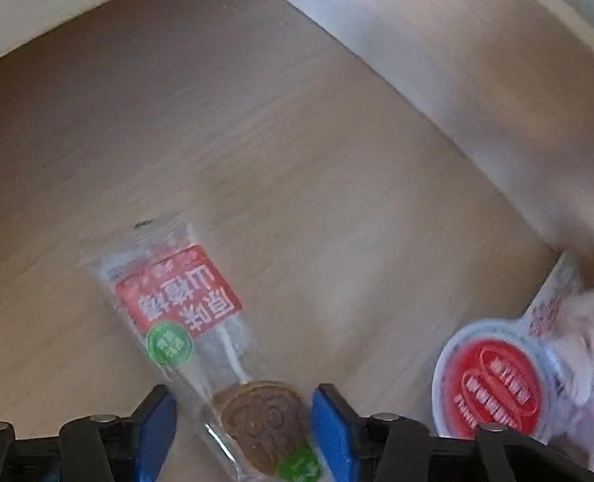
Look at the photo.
In this photo, of the spot at pixel (286, 415) and the spot at pixel (380, 184), the one closer to the camera is the spot at pixel (286, 415).
The spot at pixel (74, 287) lies at roughly 15.9 centimeters from the camera.
For the spot at pixel (66, 281) versus the spot at pixel (294, 162), closer to the camera is the spot at pixel (66, 281).
Measured in 3D, the distance from the spot at pixel (74, 287) to the spot at pixel (66, 281) is 0.4 centimeters.
The spot at pixel (117, 175) appears at a camera distance of 18.0 centimeters.
The z-distance from the camera to the spot at pixel (370, 194) is 20.1 centimeters.
